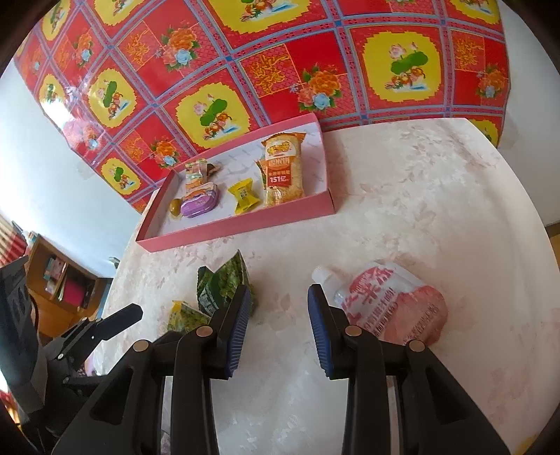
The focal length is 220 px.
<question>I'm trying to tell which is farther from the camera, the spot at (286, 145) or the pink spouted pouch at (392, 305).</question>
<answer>The spot at (286, 145) sits farther back.</answer>
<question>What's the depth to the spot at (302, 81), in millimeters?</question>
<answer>That's 242 millimeters.</answer>
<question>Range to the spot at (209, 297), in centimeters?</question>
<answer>17.1 centimeters, roughly.</answer>
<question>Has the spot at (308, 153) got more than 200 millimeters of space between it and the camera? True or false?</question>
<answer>True.</answer>
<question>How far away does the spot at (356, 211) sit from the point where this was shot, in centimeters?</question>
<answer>Maybe 20.1 centimeters.</answer>
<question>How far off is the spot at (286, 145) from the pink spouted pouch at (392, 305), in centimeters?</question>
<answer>Roughly 18.8 centimeters in a straight line.</answer>
